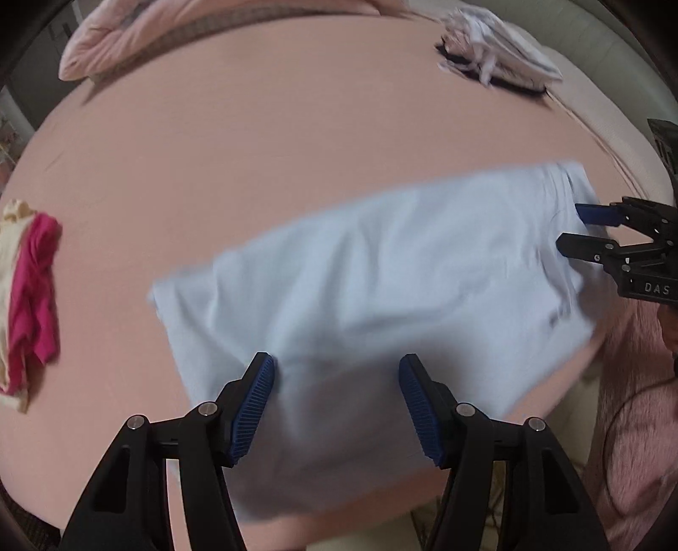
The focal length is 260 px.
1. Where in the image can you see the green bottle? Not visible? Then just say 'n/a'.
n/a
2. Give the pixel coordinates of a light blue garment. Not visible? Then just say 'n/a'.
<381, 288>
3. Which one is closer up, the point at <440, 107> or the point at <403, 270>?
point at <403, 270>
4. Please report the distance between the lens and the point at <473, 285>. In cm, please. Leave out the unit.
14.6
